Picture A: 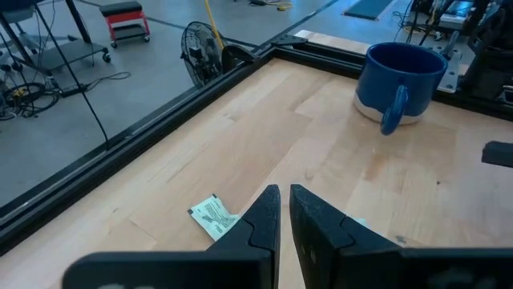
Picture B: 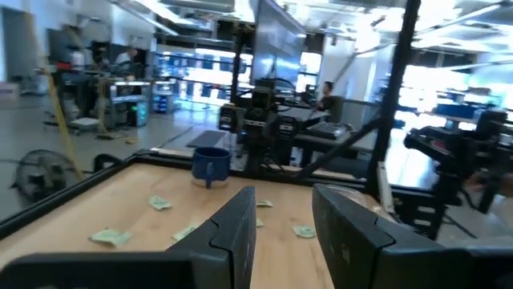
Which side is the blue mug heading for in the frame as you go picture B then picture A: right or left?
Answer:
Right.
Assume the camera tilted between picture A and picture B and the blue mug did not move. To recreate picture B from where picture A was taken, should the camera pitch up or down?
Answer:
Up.
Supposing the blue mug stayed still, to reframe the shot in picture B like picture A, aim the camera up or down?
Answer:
Down.
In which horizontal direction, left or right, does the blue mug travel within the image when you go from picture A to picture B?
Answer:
Left.
